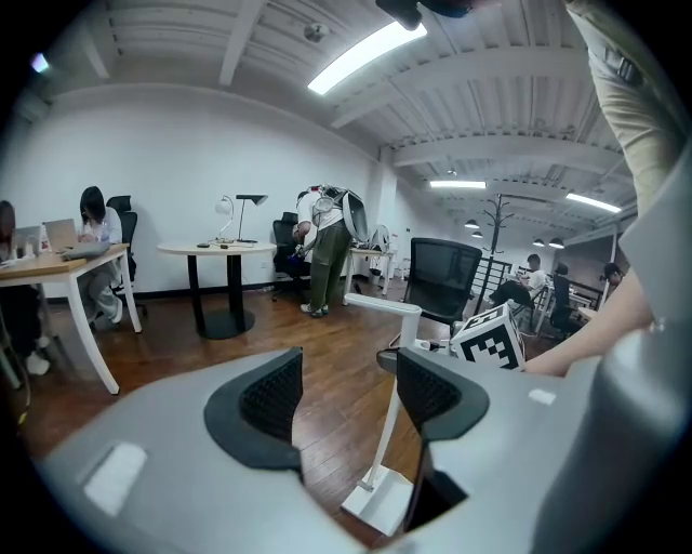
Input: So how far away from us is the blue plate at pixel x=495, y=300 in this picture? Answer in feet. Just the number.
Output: no blue plate in view
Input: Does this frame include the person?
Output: yep
